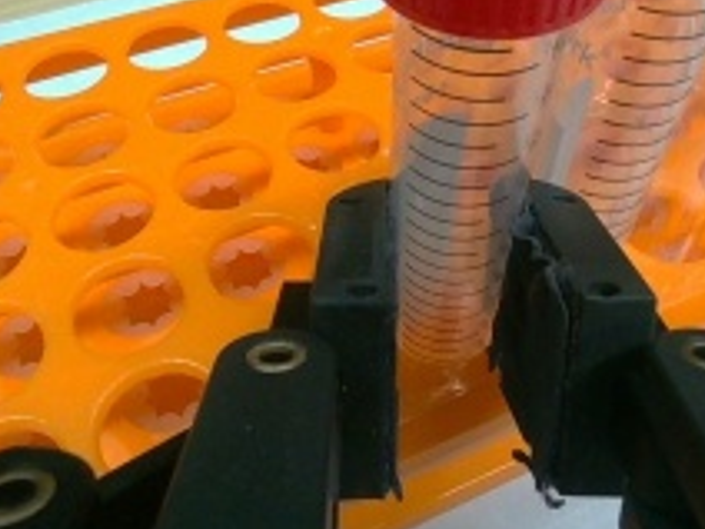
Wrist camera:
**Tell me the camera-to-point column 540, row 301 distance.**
7.9 centimeters.

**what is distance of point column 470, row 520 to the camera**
14.4 centimeters.

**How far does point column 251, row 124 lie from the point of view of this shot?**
14.6 centimeters.

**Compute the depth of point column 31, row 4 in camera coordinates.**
29.8 centimeters.

